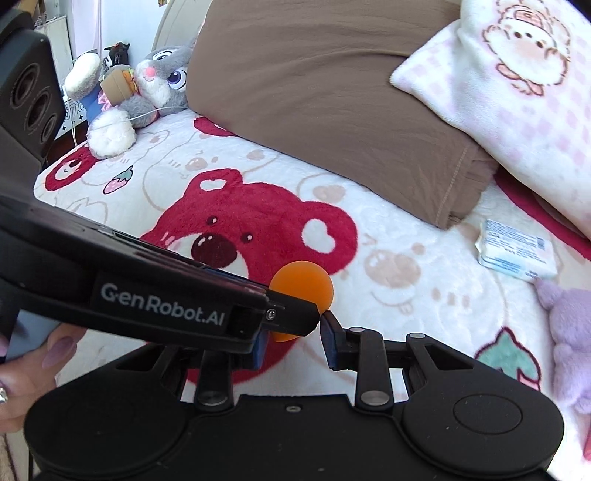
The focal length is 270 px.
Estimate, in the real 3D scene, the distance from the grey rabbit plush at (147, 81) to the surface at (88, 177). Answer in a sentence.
The distance from the grey rabbit plush at (147, 81) to the surface at (88, 177) is 26.4 centimeters.

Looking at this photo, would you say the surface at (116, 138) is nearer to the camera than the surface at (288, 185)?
no

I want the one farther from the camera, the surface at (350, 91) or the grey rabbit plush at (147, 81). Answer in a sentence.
Of the surface at (350, 91) and the grey rabbit plush at (147, 81), the more remote from the camera is the grey rabbit plush at (147, 81).

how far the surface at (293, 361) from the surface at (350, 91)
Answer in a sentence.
The surface at (293, 361) and the surface at (350, 91) are 28.2 centimeters apart.

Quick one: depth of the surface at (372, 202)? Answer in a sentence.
Judging by eye, the surface at (372, 202) is 26.9 centimeters from the camera.

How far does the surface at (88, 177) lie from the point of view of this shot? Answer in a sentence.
The picture puts the surface at (88, 177) at a depth of 44.6 centimeters.

